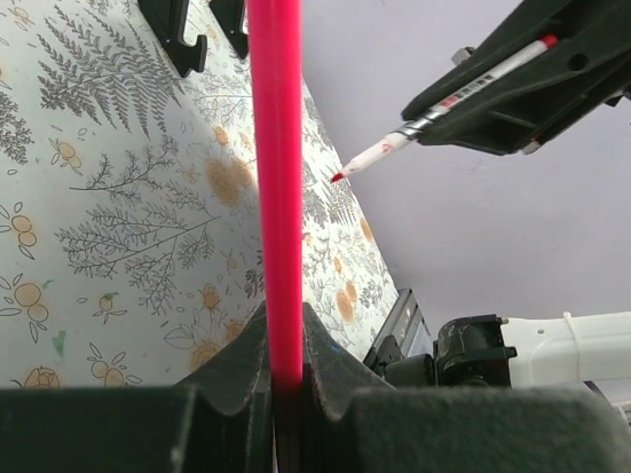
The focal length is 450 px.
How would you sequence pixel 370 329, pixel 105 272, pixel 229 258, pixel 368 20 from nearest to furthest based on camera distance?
pixel 105 272
pixel 229 258
pixel 370 329
pixel 368 20

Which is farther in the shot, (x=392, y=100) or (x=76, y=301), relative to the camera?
(x=392, y=100)

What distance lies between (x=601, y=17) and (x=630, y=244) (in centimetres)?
58.6

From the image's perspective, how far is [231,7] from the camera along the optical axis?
0.515m

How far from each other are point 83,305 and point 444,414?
0.774 ft

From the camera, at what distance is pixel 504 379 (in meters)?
0.446

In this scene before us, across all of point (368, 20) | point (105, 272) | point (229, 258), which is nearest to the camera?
point (105, 272)

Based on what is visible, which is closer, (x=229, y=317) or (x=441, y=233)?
(x=229, y=317)

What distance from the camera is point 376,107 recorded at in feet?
2.479

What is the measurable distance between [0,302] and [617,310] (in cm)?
81.5

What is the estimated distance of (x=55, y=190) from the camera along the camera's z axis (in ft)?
0.784

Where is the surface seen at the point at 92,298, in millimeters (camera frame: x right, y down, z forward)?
(-120, 33, 234)

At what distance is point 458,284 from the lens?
78.0 cm

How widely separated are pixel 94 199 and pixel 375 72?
58.9cm

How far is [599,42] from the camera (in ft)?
0.733

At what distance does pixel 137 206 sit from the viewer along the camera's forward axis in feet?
0.954

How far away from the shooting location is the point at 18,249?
208 millimetres

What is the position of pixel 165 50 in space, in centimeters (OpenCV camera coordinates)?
(-13.1, -16.2, 39.1)

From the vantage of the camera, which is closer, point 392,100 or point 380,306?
point 380,306

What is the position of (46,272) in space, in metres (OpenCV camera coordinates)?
(-0.134, 0.018, 0.216)

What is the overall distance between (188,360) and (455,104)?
0.214m

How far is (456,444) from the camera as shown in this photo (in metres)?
0.031

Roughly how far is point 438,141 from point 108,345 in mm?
203
